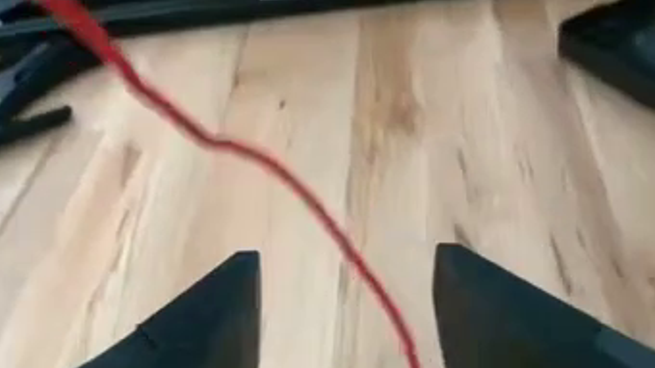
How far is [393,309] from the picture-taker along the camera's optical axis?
0.296m

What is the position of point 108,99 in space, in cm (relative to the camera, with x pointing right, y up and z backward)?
(-16.8, 6.5, -46.8)

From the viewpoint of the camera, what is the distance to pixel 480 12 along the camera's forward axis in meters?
0.461

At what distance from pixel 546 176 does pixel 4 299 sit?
0.305m

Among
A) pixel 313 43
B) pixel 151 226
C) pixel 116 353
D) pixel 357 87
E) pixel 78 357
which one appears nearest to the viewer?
pixel 116 353

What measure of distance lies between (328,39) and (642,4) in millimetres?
214

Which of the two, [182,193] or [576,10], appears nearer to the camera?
[182,193]

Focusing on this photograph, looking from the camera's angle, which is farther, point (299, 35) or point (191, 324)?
point (299, 35)

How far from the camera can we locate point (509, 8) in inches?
18.06

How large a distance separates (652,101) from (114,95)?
0.365 m

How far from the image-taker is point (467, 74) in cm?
41.4

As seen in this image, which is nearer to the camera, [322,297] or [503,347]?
[503,347]

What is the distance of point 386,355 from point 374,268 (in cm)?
4.8

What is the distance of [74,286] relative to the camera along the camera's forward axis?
13.37 inches

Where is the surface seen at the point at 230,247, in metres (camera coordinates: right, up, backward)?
(-0.054, -0.035, -0.340)

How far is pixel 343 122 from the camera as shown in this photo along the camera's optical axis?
400 millimetres

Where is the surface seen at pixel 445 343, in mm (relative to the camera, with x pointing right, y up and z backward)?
(19, -25, -101)

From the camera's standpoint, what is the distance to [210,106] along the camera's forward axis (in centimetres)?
43.8

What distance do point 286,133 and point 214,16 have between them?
16.8 cm

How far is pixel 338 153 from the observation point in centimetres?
38.0

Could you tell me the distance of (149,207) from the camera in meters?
0.375

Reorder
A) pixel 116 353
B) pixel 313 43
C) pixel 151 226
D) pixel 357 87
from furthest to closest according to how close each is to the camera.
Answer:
1. pixel 313 43
2. pixel 357 87
3. pixel 151 226
4. pixel 116 353
